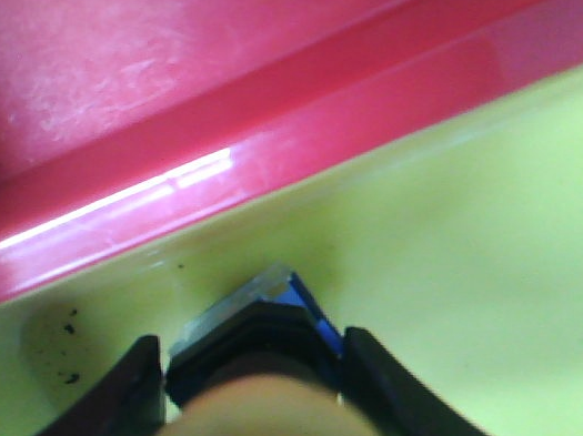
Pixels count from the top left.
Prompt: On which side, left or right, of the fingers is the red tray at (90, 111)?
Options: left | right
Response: left

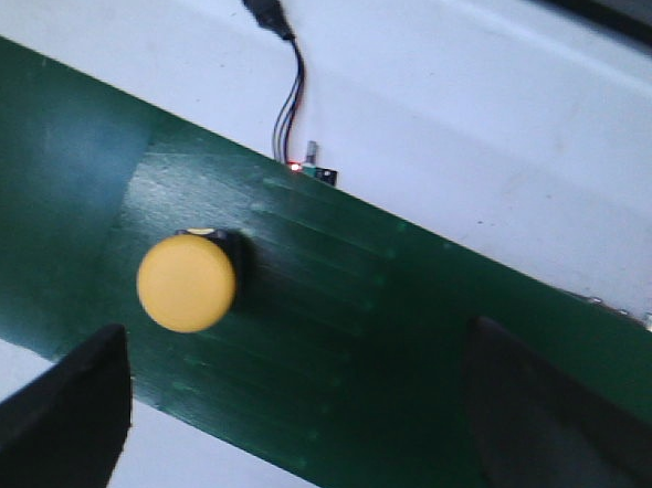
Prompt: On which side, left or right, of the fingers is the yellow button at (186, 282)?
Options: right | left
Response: left

